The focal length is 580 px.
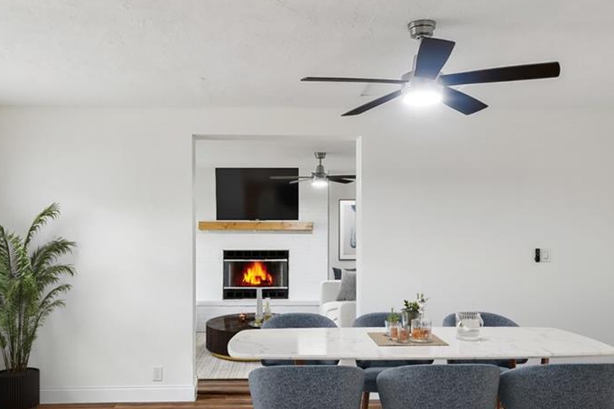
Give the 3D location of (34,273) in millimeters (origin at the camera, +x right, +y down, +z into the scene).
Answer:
(-2257, 574, 4626)

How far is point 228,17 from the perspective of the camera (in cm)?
310

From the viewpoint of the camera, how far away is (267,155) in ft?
26.9

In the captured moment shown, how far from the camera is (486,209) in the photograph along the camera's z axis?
17.4 ft

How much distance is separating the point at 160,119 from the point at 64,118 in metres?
0.83

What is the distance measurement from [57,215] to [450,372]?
146 inches

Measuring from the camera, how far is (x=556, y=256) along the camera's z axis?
5.33 metres

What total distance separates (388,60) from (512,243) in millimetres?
2357

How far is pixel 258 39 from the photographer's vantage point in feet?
11.3

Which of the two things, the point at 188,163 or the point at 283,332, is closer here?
the point at 283,332

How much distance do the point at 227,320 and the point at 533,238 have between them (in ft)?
12.3

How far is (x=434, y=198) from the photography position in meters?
5.29

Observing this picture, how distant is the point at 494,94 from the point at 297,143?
2.67 m

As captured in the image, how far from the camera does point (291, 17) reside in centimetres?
311

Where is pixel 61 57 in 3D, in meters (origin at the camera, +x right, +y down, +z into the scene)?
(-1.56, -0.92, 3.66)

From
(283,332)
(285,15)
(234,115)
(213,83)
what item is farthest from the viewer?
(234,115)

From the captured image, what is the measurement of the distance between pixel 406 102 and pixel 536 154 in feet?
8.52

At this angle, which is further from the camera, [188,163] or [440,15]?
[188,163]

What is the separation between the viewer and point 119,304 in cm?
497

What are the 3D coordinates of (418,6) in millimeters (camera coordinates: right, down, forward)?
(530, -955, 2975)

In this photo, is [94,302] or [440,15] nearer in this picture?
[440,15]

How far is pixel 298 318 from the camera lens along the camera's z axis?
13.5 feet

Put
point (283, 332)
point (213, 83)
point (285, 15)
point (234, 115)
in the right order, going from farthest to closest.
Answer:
1. point (234, 115)
2. point (213, 83)
3. point (283, 332)
4. point (285, 15)
